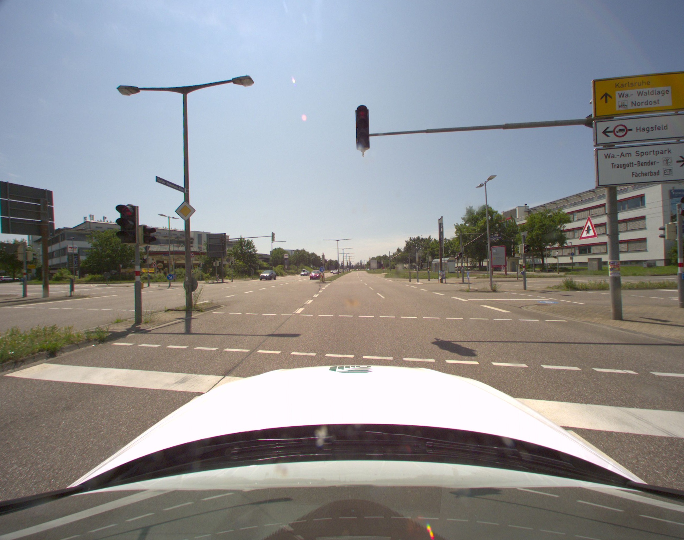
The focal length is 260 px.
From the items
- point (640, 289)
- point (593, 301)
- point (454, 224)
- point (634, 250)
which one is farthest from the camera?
point (454, 224)

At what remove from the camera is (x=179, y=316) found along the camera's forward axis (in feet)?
29.2

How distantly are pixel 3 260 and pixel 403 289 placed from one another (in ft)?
309

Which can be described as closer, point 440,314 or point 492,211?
point 440,314

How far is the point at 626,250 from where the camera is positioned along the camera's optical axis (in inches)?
1567

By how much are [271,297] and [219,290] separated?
7.81 meters

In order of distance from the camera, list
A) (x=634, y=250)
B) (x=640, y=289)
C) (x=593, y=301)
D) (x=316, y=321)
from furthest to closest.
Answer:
(x=634, y=250) → (x=640, y=289) → (x=593, y=301) → (x=316, y=321)

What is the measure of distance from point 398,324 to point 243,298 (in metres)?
10.3

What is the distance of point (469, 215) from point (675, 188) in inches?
1197

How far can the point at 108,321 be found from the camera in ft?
26.6

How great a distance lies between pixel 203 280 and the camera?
153 ft

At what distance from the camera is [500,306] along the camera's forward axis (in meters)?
10.1

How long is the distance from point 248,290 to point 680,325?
844 inches

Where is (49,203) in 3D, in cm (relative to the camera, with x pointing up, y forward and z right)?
(414, 1648, -1912)

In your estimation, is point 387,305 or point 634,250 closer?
point 387,305

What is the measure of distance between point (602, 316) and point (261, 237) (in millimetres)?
33038

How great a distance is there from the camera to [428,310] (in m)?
9.39

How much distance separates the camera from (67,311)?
33.5 feet

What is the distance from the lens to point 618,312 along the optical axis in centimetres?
809

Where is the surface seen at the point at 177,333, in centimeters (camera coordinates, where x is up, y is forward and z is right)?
(-163, 650, -431)

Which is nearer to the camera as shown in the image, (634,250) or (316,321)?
(316,321)

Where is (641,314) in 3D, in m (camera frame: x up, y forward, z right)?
(-1.35, 7.68, 8.83)

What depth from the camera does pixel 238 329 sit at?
6800mm
